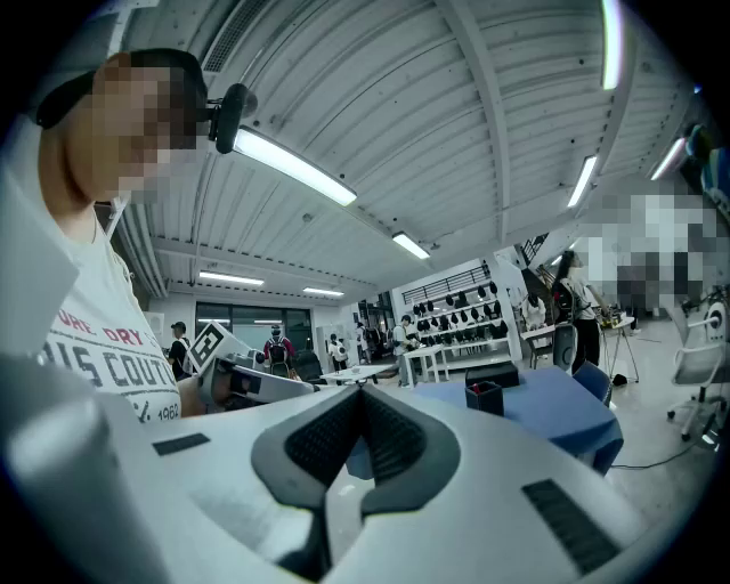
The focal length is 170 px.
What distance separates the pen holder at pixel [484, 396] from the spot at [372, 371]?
Between the pen holder at pixel [484, 396] and the spot at [372, 371], the distance is 5.9 ft.
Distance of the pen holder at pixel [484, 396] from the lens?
From the viewpoint of this photo, the pen holder at pixel [484, 396] is 1.3 ft away.
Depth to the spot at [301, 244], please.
The photo places the spot at [301, 244] at a depth of 8.7 ft.
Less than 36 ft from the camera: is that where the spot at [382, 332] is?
Yep.
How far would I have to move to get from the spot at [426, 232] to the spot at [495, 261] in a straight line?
Between the spot at [426, 232] and the spot at [495, 261], the distance is 6.4 ft.
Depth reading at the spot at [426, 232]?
The photo places the spot at [426, 232] at a depth of 9.6 ft.
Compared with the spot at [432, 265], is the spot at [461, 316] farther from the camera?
Nope.
